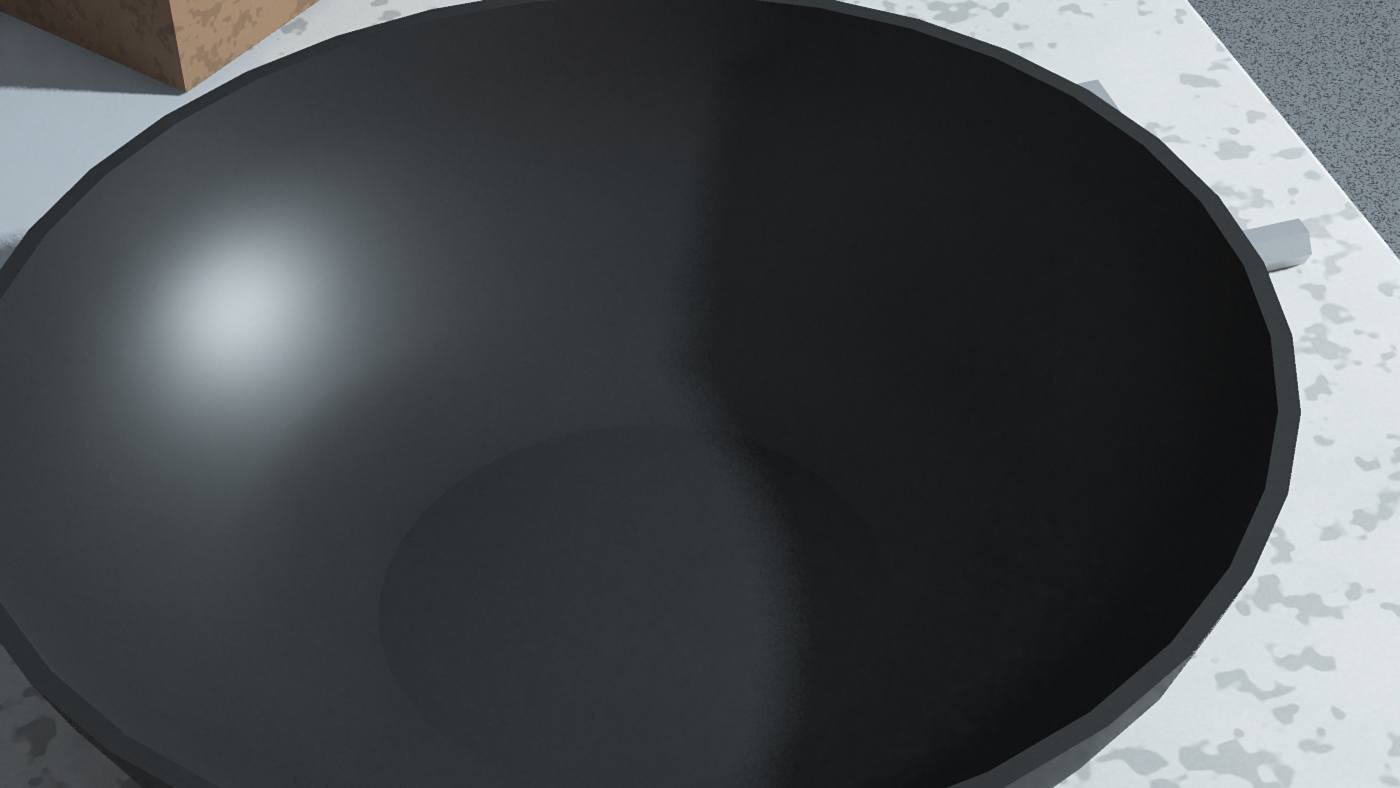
[INFO] further back: the bowl at pixel [632, 412] or point [1177, 611]: The bowl at pixel [632, 412]
[INFO] point [301, 390] range from camera: 446 millimetres
[INFO] depth at point [495, 7]: 459 millimetres
[INFO] camera depth of point [262, 533]: 429 millimetres
[INFO] depth reading for point [671, 780]: 396 millimetres
[INFO] camera depth of point [1325, 454]: 448 millimetres
[INFO] distance between point [262, 533] and the bowl at pixel [632, 412]: 63 millimetres
